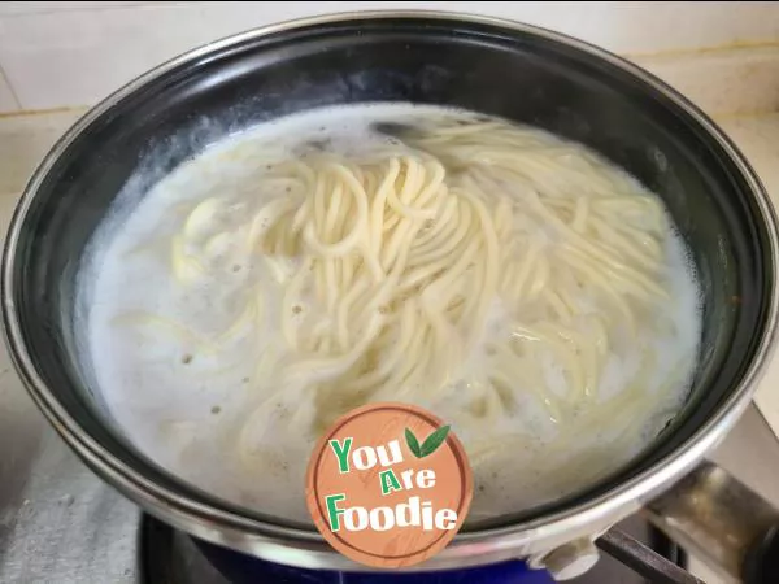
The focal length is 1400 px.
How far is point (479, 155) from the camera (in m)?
0.56
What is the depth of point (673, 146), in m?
0.52
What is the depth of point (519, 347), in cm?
49.8
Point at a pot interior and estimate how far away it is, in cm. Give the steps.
Location: (417, 79)
Opposite edges: (43, 178), (744, 178)
Apparent span = 744 - 43 = 701 px
Actual span ≈ 27.0 cm
Depth = focal length · actual span / apparent span = 1400 · 27.0 / 701 = 53.9 cm
